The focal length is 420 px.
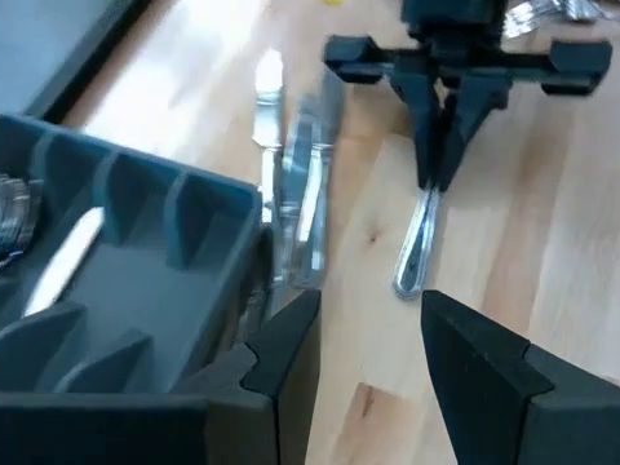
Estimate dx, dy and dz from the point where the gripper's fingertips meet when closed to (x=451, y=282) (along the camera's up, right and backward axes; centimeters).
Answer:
(-1.3, 7.6, -16.1)

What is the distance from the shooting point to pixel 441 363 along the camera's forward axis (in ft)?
0.297

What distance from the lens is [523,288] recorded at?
0.260 metres

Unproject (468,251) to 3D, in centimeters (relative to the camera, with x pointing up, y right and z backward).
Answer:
(-1.3, 10.7, -27.6)

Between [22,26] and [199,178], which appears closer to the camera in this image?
[199,178]

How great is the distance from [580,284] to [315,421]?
187 millimetres

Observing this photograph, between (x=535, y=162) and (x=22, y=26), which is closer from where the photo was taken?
(x=535, y=162)

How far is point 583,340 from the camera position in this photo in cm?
24.1

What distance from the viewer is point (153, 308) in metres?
0.294

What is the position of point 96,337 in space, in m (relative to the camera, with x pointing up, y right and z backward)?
(-0.071, -0.144, -0.291)

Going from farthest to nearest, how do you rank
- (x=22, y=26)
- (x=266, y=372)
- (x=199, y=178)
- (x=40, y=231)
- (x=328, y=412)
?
(x=22, y=26) > (x=40, y=231) > (x=199, y=178) > (x=328, y=412) > (x=266, y=372)

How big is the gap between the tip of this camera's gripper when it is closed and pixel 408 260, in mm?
178

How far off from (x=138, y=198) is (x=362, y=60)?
0.191 metres

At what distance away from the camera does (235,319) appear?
281 millimetres

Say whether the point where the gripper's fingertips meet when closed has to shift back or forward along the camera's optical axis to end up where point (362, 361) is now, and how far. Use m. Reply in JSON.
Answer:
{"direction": "forward", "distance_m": 0.149}

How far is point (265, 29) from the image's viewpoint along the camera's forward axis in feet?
1.293

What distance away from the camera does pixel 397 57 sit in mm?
282

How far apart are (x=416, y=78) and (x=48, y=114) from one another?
31.0cm

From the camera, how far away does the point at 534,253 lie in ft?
0.879

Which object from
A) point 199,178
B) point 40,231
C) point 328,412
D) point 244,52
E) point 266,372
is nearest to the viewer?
point 266,372

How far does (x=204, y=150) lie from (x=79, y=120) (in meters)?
0.126

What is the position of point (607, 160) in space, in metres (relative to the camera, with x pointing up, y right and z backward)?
(0.052, 0.215, -0.286)

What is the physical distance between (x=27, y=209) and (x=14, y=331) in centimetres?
10.3

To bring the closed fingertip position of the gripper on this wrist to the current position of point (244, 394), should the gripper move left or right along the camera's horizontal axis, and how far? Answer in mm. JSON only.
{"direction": "left", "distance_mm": 26}

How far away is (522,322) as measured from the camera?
252mm

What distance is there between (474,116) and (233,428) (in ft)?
0.880

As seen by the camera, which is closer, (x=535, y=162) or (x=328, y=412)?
(x=328, y=412)
